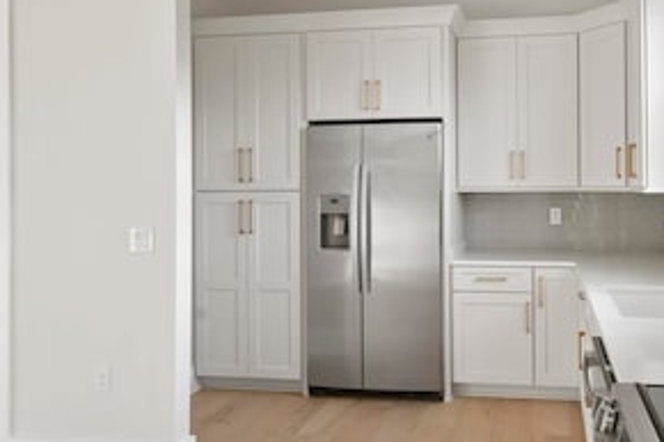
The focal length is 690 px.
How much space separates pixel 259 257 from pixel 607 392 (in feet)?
10.2

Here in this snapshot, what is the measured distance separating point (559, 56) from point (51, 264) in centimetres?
292

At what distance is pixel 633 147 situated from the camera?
329 centimetres

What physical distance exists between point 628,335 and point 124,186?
86.3 inches

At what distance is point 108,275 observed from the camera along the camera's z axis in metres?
3.21

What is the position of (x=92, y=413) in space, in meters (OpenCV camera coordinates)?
(-0.99, 0.81, 3.27)

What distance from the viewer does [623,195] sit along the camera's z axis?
4.24m

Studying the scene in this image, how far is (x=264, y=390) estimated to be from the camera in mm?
4540

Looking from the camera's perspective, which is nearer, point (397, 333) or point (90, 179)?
point (90, 179)

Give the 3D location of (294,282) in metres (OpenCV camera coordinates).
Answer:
(-0.20, 0.37, 4.39)

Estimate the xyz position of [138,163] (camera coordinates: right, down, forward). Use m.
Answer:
(-0.80, -0.26, 3.13)

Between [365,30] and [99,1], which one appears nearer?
[99,1]

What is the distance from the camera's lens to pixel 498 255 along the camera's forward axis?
4.24 metres

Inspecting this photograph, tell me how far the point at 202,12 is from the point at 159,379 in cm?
257

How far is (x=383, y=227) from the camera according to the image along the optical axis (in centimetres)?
413

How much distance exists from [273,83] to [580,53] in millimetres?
1905

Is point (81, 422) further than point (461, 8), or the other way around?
point (461, 8)

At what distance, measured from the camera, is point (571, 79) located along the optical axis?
13.0 ft

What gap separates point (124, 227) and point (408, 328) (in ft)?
5.72

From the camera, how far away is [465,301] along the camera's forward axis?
4.05 m

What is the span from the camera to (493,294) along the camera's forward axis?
400 centimetres
